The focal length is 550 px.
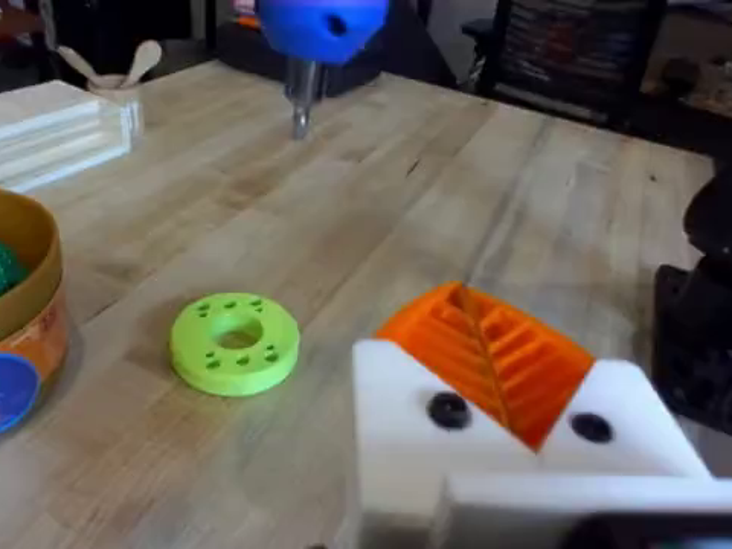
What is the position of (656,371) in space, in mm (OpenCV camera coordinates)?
(217, 73, 435)

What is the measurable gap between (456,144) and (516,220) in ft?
0.655

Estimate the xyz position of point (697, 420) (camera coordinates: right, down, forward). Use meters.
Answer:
(0.229, 0.101, 0.403)

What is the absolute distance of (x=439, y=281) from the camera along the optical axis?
0.499m

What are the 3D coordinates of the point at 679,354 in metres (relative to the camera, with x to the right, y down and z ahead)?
(0.239, 0.062, 0.445)

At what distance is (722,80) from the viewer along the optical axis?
5.727 feet

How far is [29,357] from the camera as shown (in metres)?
0.288

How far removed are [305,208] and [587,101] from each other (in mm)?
1448

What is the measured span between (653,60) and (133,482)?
1.972m

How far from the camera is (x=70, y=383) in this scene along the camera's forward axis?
1.128 feet

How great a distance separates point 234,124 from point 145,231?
279mm

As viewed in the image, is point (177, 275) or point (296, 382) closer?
point (296, 382)

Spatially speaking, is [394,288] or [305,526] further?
[394,288]

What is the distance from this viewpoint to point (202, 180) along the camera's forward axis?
587 millimetres

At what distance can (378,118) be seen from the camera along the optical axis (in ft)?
2.676

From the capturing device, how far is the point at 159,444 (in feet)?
1.045

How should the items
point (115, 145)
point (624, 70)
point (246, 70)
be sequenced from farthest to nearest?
1. point (624, 70)
2. point (246, 70)
3. point (115, 145)

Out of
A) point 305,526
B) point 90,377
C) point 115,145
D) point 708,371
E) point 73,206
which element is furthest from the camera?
point 115,145

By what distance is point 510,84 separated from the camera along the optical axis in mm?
1806

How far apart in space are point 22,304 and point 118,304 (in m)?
0.145

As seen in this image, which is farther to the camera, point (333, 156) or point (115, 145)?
point (333, 156)

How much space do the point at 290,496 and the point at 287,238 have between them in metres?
0.266

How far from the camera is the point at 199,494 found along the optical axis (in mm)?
297
